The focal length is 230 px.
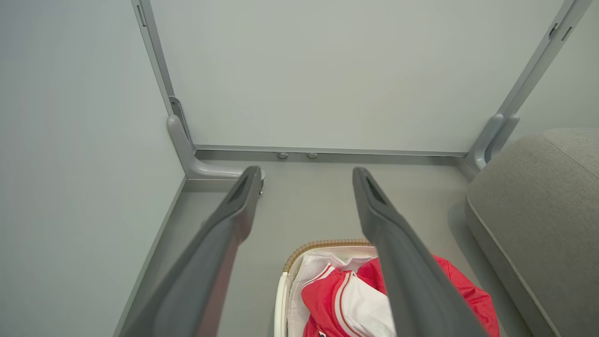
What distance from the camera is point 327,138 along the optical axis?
2.346ft

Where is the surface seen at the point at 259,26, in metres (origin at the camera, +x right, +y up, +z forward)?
(-0.090, 0.298, 0.499)

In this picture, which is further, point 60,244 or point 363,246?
point 363,246

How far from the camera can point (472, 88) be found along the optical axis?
62.7 cm

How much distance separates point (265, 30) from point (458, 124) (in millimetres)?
638

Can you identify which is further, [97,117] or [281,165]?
[281,165]

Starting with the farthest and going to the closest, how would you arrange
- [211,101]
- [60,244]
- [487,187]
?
[211,101]
[487,187]
[60,244]

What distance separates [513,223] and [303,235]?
0.451 metres

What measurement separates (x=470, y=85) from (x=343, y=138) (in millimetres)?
381

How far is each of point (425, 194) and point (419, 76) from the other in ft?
1.202

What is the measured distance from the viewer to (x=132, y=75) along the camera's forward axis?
37.2 centimetres

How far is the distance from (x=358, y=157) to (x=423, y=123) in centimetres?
24.2

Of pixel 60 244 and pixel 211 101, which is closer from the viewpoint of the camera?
pixel 60 244

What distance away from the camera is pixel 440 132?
2.372ft

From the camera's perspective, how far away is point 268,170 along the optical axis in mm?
760

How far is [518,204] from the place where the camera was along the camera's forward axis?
0.433 metres

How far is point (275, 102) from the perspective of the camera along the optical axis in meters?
0.625

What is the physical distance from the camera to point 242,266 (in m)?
0.519

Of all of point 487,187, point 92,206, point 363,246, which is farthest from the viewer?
point 487,187

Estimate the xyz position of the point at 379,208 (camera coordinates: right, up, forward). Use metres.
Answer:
(0.028, -0.017, 0.082)

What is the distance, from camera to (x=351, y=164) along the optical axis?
81.0cm

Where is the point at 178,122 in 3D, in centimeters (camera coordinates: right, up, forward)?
(-27.5, 8.6, 51.0)

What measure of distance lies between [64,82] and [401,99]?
0.687 m
